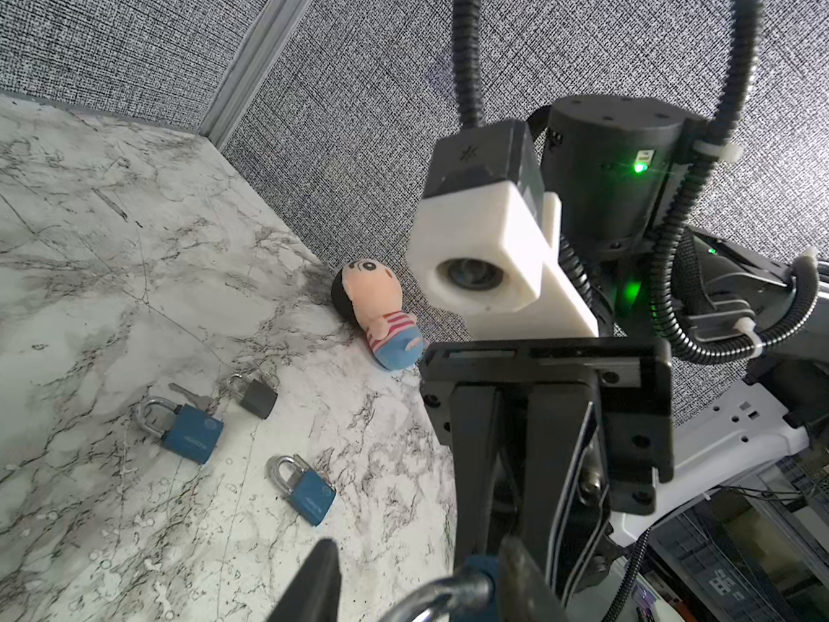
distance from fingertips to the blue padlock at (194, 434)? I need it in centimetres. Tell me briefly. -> Distance is 28.9 cm.
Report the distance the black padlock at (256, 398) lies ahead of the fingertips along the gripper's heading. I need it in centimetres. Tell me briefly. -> 26.7 cm along the approach axis.
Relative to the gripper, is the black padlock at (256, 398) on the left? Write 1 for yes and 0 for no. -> 1
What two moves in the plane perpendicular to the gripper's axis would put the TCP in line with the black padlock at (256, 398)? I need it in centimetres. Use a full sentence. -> Move the gripper 15.0 cm to the left and 15.1 cm down.
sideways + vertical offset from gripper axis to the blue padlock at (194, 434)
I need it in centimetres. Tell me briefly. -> Shift 17.1 cm to the left and 13.0 cm down.
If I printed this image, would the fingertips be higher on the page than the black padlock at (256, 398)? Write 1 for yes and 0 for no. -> 0.
